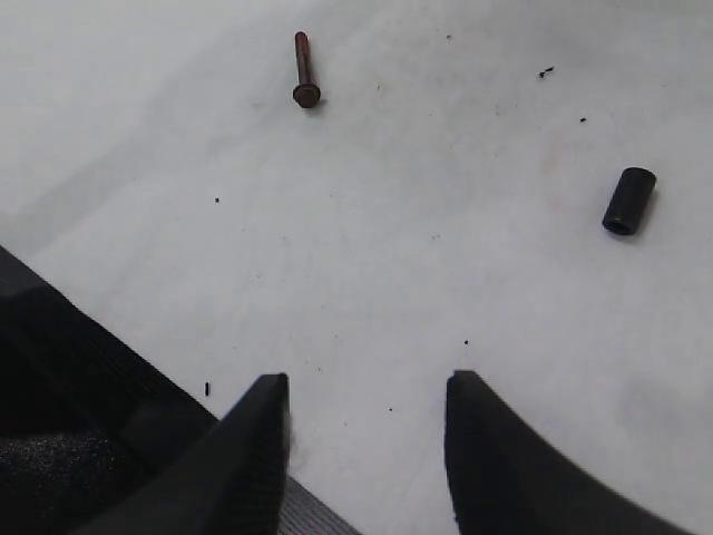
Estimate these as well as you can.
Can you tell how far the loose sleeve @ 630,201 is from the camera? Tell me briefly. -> Maybe 28.8 cm.
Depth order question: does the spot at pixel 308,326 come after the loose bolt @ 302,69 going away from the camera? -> no
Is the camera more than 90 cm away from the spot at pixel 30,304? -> no
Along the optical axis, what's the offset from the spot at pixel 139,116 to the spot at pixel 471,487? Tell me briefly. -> Estimated -37.9 cm.
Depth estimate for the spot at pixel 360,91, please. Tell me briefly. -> About 39.6 cm.
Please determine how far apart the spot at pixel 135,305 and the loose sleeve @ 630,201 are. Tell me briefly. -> approx 32.6 cm
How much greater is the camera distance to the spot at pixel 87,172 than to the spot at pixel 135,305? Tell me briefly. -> By about 6.8 cm.
